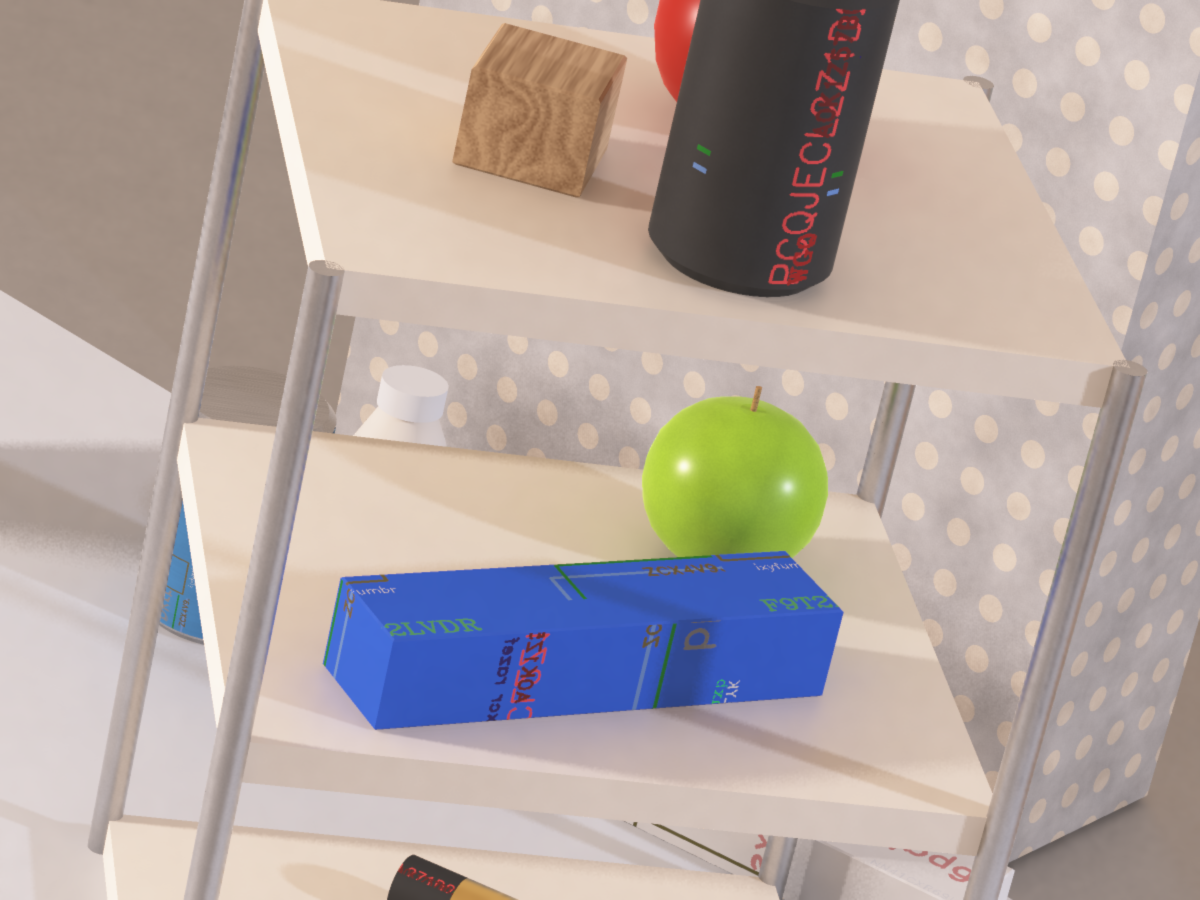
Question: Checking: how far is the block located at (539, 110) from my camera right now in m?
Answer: 1.74 m

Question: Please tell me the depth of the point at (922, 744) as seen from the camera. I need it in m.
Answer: 1.84 m

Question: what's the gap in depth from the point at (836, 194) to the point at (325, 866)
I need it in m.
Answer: 0.34 m

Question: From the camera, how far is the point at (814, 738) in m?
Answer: 1.83 m

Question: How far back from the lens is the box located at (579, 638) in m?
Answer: 1.79 m

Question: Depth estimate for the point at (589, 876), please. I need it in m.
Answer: 2.07 m

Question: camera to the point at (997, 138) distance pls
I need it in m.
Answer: 1.89 m

